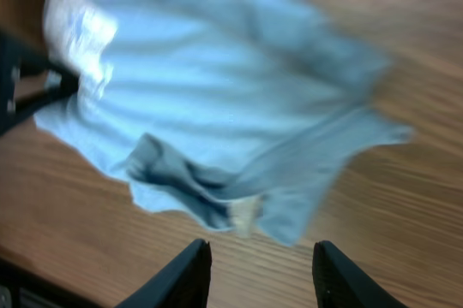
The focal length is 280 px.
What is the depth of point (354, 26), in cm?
18.0
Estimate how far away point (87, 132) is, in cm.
22.8
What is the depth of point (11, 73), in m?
0.168
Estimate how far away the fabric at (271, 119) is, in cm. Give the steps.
Physical span: about 26.7 cm
Opposite edges: (69, 99), (409, 134)
Apparent span = sqrt((409 - 69)^2 + (134 - 99)^2) = 342 px
Depth = focal length * physical span / apparent span = 280 * 26.7 / 342 = 21.9 cm
